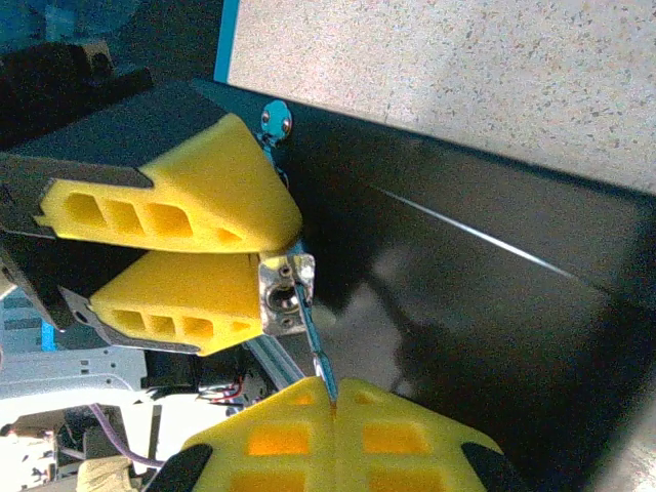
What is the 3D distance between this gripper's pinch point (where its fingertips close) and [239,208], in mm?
52

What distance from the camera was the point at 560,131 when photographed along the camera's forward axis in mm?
234

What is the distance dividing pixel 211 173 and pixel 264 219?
17mm

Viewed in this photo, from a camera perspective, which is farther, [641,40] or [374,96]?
[374,96]

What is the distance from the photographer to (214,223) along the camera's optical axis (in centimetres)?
10.0

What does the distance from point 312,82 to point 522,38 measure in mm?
247

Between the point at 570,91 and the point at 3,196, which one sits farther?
the point at 570,91

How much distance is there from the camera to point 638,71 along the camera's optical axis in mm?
204

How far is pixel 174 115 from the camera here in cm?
11.3

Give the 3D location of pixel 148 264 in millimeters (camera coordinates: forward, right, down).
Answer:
(138, -63, 5)

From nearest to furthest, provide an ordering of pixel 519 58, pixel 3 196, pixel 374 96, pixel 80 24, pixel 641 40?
1. pixel 3 196
2. pixel 641 40
3. pixel 519 58
4. pixel 374 96
5. pixel 80 24

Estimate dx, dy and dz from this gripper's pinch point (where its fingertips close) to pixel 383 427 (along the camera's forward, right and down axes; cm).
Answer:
(-2.3, 0.8, -0.3)

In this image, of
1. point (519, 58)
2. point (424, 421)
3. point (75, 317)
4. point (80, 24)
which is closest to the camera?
point (424, 421)

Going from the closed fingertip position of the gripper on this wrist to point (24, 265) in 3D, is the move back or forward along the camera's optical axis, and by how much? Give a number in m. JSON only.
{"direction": "forward", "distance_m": 0.032}

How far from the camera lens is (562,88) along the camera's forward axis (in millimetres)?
234

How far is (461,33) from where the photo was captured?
289 millimetres

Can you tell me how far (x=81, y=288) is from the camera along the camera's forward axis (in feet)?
0.43

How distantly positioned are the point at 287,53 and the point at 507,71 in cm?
31.3

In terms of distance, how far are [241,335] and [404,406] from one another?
2.79 inches

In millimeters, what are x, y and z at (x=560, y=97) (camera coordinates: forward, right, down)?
(234, 136, -90)

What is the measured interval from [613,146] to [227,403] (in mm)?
554

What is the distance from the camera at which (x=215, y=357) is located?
0.55m

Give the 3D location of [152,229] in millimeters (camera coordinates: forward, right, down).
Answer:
(104, -46, -5)

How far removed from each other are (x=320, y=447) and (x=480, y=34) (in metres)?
0.30

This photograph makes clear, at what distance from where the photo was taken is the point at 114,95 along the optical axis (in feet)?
0.43

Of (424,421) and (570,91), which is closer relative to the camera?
(424,421)

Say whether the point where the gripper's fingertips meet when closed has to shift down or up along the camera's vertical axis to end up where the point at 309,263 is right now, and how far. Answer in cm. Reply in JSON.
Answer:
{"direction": "up", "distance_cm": 3.1}
